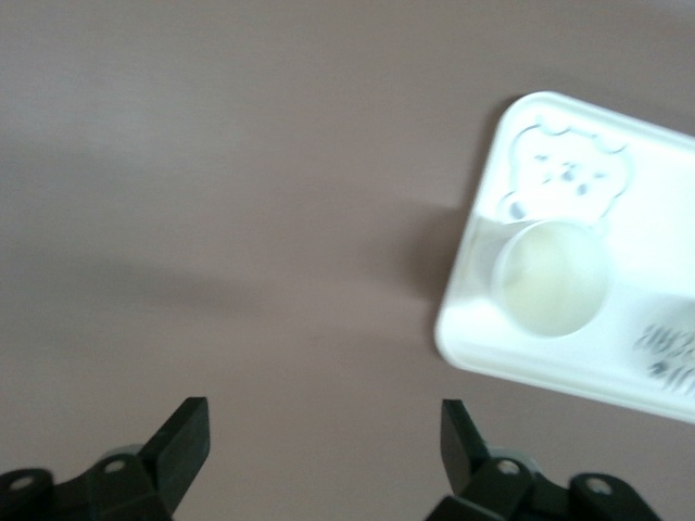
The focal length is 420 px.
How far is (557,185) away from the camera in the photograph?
0.327 meters

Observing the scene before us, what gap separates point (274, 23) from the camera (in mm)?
297

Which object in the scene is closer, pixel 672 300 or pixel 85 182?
pixel 85 182

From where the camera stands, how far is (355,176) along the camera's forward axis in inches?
12.50

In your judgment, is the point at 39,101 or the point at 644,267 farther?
the point at 644,267

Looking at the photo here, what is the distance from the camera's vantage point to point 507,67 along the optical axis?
314 mm

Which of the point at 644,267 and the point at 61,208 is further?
the point at 644,267

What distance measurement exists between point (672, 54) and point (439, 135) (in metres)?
0.192

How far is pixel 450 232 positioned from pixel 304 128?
0.136 meters

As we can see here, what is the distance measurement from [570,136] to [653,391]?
0.234m

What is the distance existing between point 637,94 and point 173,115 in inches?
13.88

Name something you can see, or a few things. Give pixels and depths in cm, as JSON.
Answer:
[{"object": "tray", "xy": [652, 183], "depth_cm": 33.3}]

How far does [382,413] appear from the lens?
34.9cm

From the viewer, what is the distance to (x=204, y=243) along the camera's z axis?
1.039 feet

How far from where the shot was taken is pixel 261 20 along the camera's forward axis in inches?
11.65

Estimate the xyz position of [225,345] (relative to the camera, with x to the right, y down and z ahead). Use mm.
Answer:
(-99, 63, 330)

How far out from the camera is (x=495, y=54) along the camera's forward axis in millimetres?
311

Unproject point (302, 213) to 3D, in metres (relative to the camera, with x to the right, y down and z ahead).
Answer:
(-0.037, -0.039, 0.319)
